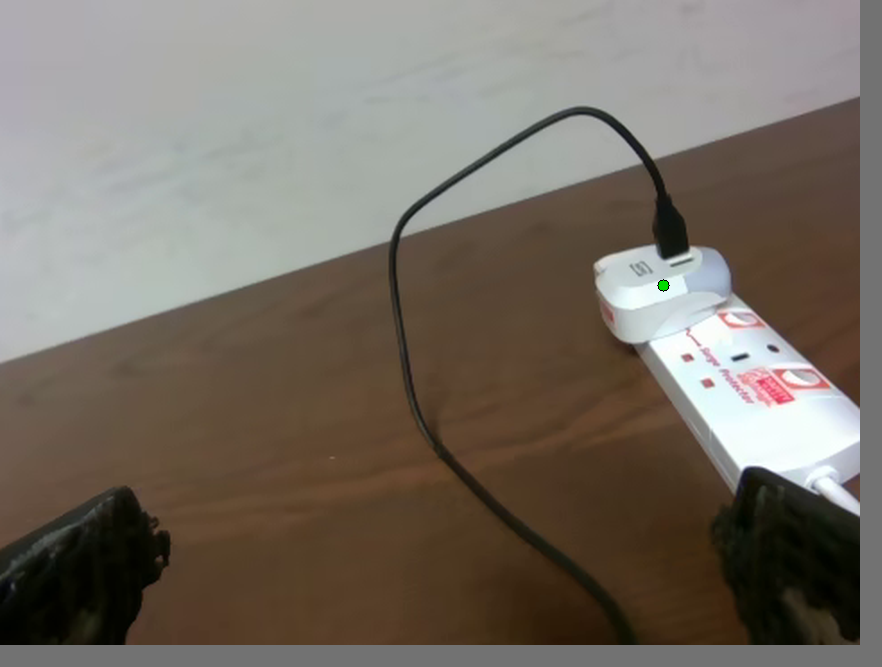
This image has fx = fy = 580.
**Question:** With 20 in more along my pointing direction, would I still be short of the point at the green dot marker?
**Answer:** No

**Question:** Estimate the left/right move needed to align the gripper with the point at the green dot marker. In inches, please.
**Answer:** 5.1 in right

